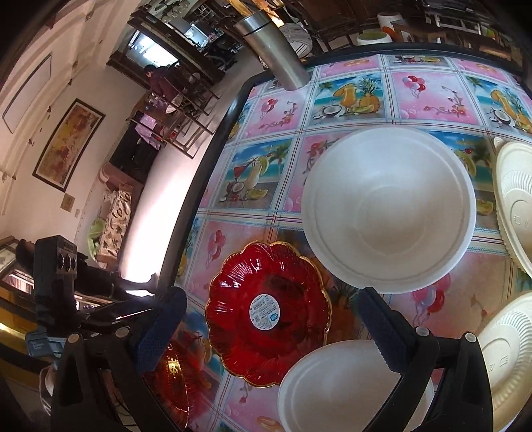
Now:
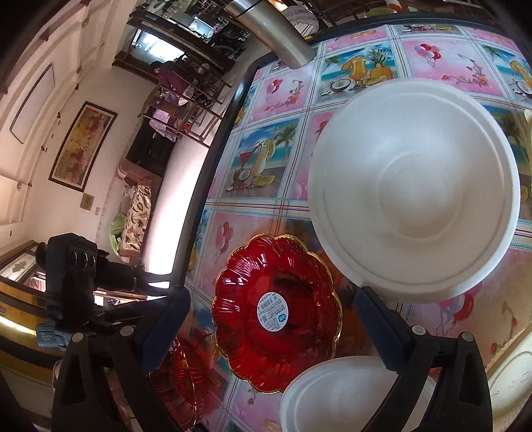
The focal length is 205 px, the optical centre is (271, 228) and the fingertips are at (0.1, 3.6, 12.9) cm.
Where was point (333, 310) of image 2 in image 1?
[323, 308]
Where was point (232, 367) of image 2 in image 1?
[226, 365]
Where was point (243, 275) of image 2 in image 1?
[237, 279]
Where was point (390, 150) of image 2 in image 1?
[373, 179]
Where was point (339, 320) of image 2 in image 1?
[329, 317]
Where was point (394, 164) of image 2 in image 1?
[375, 190]
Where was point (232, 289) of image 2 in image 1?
[226, 292]
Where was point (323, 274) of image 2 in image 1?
[313, 275]
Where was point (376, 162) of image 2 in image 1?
[361, 188]
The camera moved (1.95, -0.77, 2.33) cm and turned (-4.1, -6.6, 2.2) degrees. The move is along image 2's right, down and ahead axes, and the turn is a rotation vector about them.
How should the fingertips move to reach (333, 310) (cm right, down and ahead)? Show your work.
Match in image 1: (323, 308)
Lens distortion: too large to triangulate
Depth ~ 13.7 cm
Right of the camera ~ 4.5 cm
Down from the camera ~ 6.0 cm
Offset = (right, down, depth) - fingertips = (4.5, 6.0, 13.7) - (0.1, 3.6, 12.9) = (4.4, 2.4, 0.8) cm
Between the fingers? no
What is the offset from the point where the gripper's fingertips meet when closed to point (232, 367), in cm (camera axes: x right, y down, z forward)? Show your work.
Match in image 1: (226, 365)
Lens distortion: large, but it has little effect on this depth
With the camera's turn undone = (226, 365) rotated by (4.1, 6.6, -2.2) degrees = (256, 344)
Shift in x = 256 - 232 = 24 px
Pixels from centre = 256 - 271 = -15 px
Depth = (focal length * move right - pixels from centre * move ahead) / shift = (205 * 1.95 - (-15) * 2.33) / 24 = (399.75 - (-34.95)) / 24 = 434.7 / 24 = 18.1 cm
Right of the camera ~ -4.2 cm
Down from the camera ~ 15.0 cm
Offset = (right, down, depth) - fingertips = (-4.2, 15.0, 18.1) - (0.1, 3.6, 12.9) = (-4.3, 11.4, 5.2) cm
Between the fingers? no
